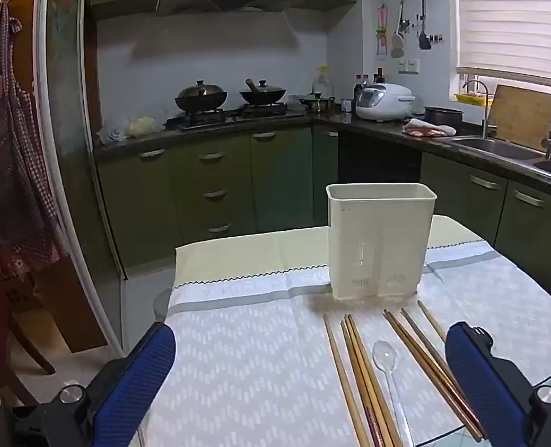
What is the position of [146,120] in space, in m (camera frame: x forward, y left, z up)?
(1.797, 0.791, 0.621)

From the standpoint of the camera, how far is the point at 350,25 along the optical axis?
2.050m

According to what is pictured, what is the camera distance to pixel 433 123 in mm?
1388

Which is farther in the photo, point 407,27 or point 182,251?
point 407,27

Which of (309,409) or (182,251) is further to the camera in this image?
(182,251)

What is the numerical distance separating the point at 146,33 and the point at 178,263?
1966mm

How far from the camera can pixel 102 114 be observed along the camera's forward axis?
1900 millimetres

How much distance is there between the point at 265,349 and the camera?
0.390m

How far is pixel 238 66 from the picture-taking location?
7.138ft

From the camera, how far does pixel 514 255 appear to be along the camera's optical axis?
0.872 meters

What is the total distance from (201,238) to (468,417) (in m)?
1.839

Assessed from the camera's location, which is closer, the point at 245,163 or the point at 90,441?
the point at 90,441

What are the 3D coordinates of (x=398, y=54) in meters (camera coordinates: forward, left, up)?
(1.819, -0.774, 1.122)

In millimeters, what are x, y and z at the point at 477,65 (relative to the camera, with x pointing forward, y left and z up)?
(1381, -1076, 890)

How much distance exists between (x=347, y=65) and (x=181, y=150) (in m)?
1.395

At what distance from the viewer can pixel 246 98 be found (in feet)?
6.612

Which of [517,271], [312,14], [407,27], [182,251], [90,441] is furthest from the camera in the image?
[312,14]

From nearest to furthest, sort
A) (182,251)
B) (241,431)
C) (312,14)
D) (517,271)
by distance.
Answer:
(241,431), (517,271), (182,251), (312,14)

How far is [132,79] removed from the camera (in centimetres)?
190.8

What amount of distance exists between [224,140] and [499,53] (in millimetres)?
1593

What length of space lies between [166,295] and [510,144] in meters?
1.710

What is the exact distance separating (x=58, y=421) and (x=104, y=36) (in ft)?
7.825

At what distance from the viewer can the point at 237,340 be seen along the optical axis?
16.04 inches
